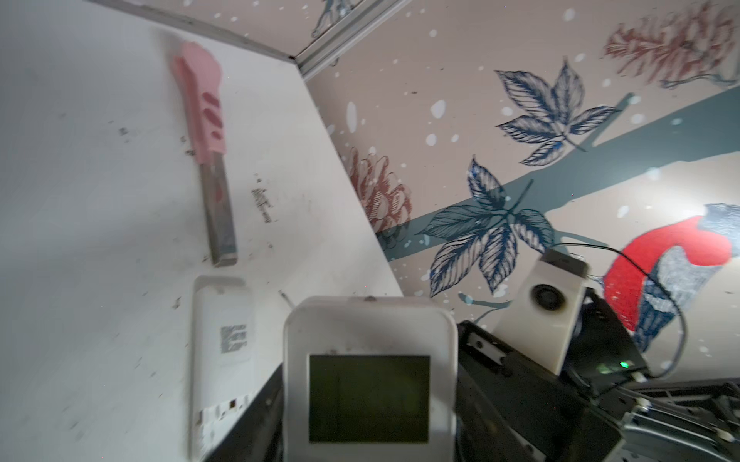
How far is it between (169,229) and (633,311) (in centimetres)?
86.2

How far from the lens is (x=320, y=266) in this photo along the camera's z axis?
411mm

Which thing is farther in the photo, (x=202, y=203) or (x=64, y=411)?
(x=202, y=203)

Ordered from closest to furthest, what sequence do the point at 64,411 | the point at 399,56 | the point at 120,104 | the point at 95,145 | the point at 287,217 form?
the point at 64,411
the point at 95,145
the point at 120,104
the point at 287,217
the point at 399,56

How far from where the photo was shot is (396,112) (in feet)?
1.96

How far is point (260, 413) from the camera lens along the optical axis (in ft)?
0.20

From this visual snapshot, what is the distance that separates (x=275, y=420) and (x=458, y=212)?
24.13 inches

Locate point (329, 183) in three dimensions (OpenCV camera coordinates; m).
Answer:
(-0.078, -0.079, 0.517)

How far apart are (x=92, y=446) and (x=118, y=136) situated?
0.22 meters

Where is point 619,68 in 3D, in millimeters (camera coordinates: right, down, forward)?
(439, -256, 452)

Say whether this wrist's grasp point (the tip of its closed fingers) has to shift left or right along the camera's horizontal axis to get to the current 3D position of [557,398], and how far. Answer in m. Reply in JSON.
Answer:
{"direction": "right", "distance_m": 0.128}

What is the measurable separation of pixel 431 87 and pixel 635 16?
0.33 metres

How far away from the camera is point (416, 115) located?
0.58 meters

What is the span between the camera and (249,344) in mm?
251

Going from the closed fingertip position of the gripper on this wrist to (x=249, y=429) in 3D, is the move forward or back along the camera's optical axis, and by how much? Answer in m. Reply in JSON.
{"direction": "back", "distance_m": 0.038}

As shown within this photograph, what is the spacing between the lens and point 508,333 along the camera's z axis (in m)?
0.21

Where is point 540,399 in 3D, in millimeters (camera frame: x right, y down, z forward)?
(120, 113, 180)

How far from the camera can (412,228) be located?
677 mm

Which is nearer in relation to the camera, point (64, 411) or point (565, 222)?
point (64, 411)

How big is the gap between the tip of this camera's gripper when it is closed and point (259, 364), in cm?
22.8

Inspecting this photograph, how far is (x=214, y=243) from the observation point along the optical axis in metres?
0.26

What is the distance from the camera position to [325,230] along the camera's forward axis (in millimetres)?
455

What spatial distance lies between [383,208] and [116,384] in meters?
0.57

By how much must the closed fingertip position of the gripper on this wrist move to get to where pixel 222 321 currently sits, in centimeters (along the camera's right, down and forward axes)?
(-13.2, 3.1, 14.2)

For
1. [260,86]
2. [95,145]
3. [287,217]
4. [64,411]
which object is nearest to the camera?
[64,411]

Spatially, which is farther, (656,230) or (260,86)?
(656,230)

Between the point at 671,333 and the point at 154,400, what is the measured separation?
911mm
